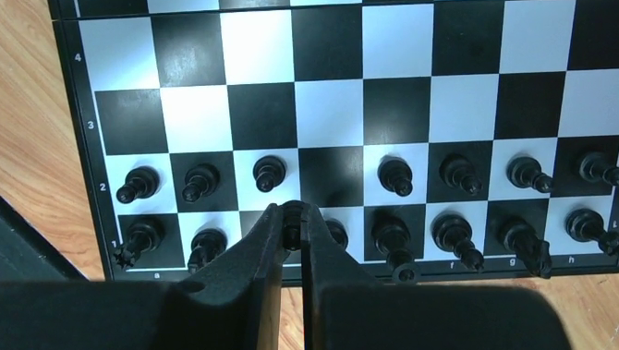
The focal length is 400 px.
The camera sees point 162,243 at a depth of 208 mm.
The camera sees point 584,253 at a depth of 209 mm.
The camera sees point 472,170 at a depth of 188 mm.
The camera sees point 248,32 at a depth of 175 mm.
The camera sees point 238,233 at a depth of 206 mm.
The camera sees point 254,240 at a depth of 104 mm.
